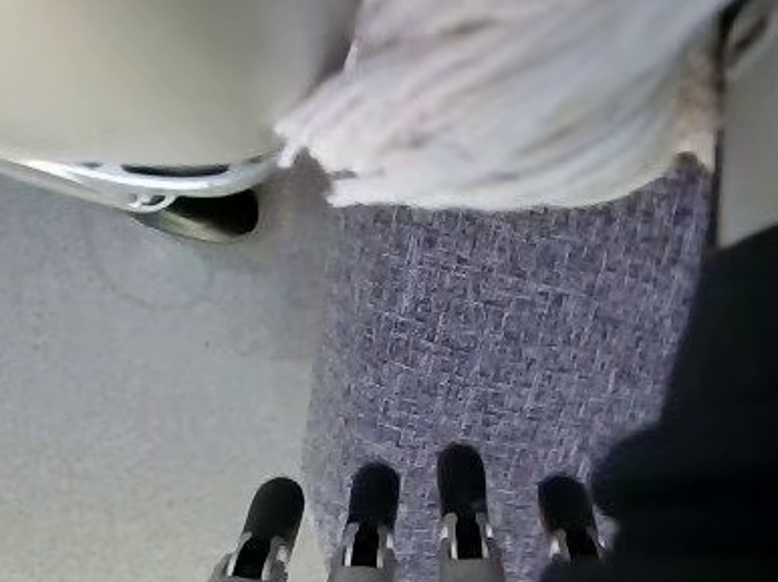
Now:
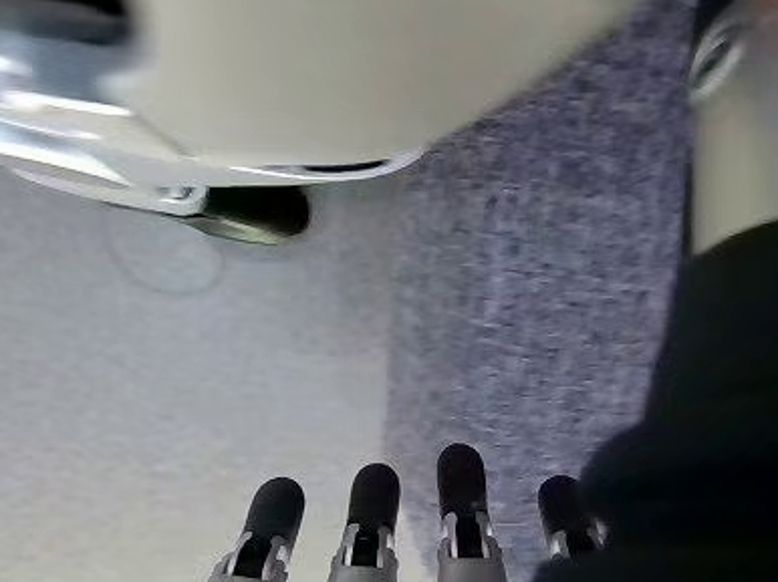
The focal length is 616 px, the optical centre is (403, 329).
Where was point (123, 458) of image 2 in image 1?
[42, 452]
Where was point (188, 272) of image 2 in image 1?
[126, 262]
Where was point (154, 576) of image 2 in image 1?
[66, 581]
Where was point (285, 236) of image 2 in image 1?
[234, 235]
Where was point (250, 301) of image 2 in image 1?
[190, 296]
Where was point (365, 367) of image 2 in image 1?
[307, 373]
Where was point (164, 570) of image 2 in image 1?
[77, 575]
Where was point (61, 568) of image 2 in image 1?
out of view
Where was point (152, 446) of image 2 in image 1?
[74, 441]
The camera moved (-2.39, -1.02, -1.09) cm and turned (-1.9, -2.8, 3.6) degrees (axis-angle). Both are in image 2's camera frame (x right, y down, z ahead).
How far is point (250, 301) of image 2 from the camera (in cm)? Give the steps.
Same point in image 1: (190, 296)
Lens distortion: small
Without the rotation = (190, 296) rotated by (1.9, 2.8, -3.6) degrees = (221, 288)
Shift in x = 221 - 250 = -29 px
Pixels from centre = 221 - 403 = -182 px
Depth = (focal length * move right - pixels from centre * move ahead) / shift = (616 * (-2.39) - (-182) * (-1.09)) / (-29) = (-1472.24 - 198.38) / (-29) = -1670.62 / (-29) = 57.6 cm
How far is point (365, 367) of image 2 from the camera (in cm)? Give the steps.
Same point in image 1: (307, 373)
Lens distortion: small
Without the rotation = (307, 373) rotated by (1.9, 2.8, -3.6) degrees = (340, 357)
Shift in x = 340 - 365 = -25 px
Pixels from centre = 340 - 403 = -63 px
Depth = (focal length * move right - pixels from centre * move ahead) / shift = (616 * (-2.39) - (-63) * (-1.09)) / (-25) = (-1472.24 - 68.67) / (-25) = -1540.91 / (-25) = 61.6 cm
